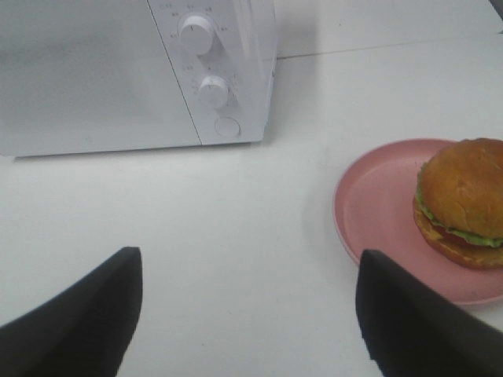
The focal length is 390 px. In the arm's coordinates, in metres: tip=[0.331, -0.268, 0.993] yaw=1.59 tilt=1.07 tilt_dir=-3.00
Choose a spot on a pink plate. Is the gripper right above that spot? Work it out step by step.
Pink plate: pixel (376, 197)
Going straight down, the gripper lands: below the picture
Offset right in the picture ~ 0.092 m
Offset up in the picture ~ 0.215 m
Picture right, in the arm's axes = (cos(yaw), sin(yaw)) = (cos(1.59), sin(1.59)) = (-0.019, 1.000)
Picture up, in the arm's axes = (-sin(yaw), cos(yaw)) = (-1.000, -0.019)
Move = offset right * picture right + offset up * picture up = 0.092 * (-0.019, 1.000) + 0.215 * (-1.000, -0.019) = (-0.217, 0.088) m
New position = tip + move = (0.331, -0.268) + (-0.217, 0.088) = (0.114, -0.180) m
Length of the move = sqrt((-0.217)**2 + 0.088**2) = 0.234 m
Lined up (within 0.02 m)? 0.234 >= 0.02, so no
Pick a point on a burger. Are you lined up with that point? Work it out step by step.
Burger: pixel (464, 200)
Going straight down, the gripper lands: below the picture
Offset right in the picture ~ 0.149 m
Offset up in the picture ~ 0.147 m
Picture right, in the arm's axes = (cos(yaw), sin(yaw)) = (cos(1.59), sin(1.59)) = (-0.019, 1.000)
Picture up, in the arm's axes = (-sin(yaw), cos(yaw)) = (-1.000, -0.019)
Move = offset right * picture right + offset up * picture up = 0.149 * (-0.019, 1.000) + 0.147 * (-1.000, -0.019) = (-0.150, 0.146) m
New position = tip + move = (0.331, -0.268) + (-0.150, 0.146) = (0.181, -0.122) m
Length of the move = sqrt((-0.150)**2 + 0.146**2) = 0.209 m
Lined up (within 0.02 m)? 0.209 >= 0.02, so no
